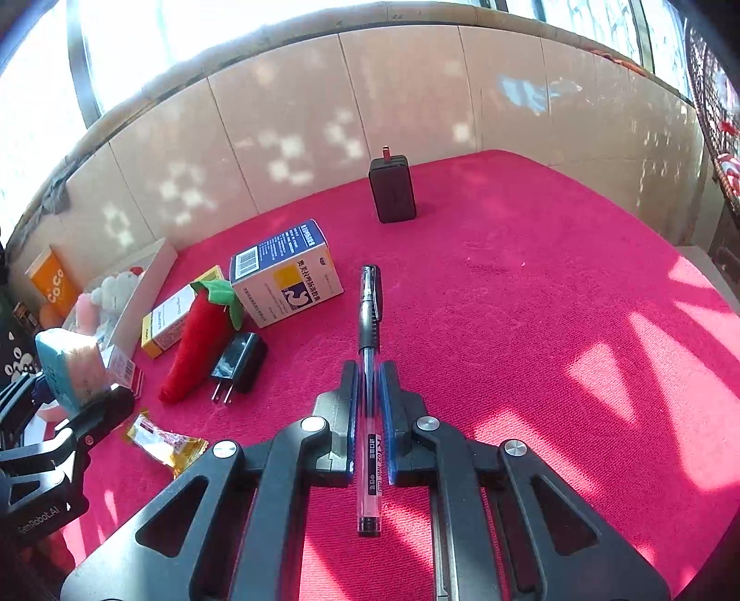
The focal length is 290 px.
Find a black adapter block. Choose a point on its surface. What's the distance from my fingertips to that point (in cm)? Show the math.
Where the fingertips would meet: at (368, 380), depth ≈ 12.9 cm
Black adapter block: at (392, 189), depth ≈ 27.7 cm
Ahead = object depth − fingertip depth = 27.7 − 12.9 = 14.8 cm
Right of the fingertips ≈ 2.6 cm
Down from the fingertips ≈ -15.3 cm
Straight-line distance = √(ahead² + right² + down²) = √(14.8² + 2.6² + (-15.3)²) = 21.4 cm
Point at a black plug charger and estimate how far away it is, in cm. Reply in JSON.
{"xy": [237, 363], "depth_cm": 18.2}
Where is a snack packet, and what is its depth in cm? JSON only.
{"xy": [167, 444], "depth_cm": 13.8}
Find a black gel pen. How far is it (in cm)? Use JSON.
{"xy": [370, 333], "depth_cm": 13.7}
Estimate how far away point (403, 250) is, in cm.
26.3
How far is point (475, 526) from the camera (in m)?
0.04
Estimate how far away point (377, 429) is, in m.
0.10
